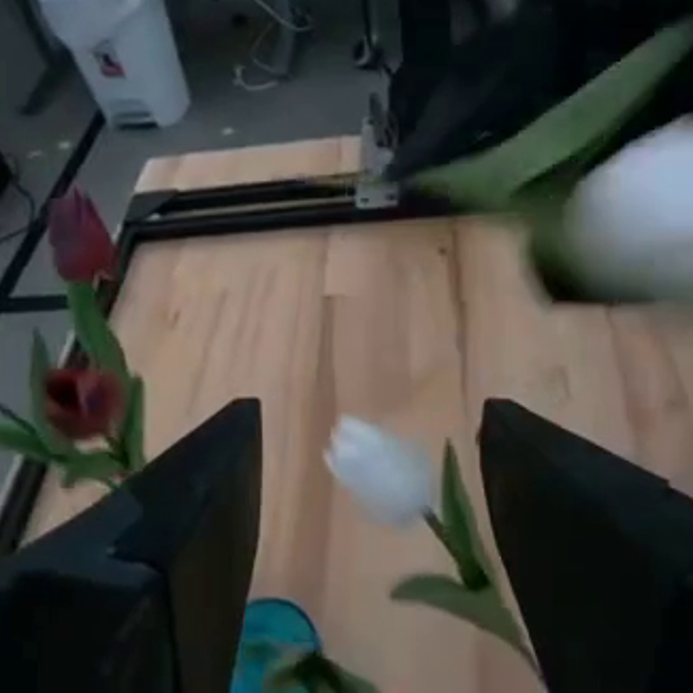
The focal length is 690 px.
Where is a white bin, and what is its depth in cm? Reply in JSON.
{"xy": [118, 22], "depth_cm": 237.7}
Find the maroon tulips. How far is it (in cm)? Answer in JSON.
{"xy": [82, 235], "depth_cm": 35.7}
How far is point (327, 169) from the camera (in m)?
0.87
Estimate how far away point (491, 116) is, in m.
0.24
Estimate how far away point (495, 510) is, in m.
0.10
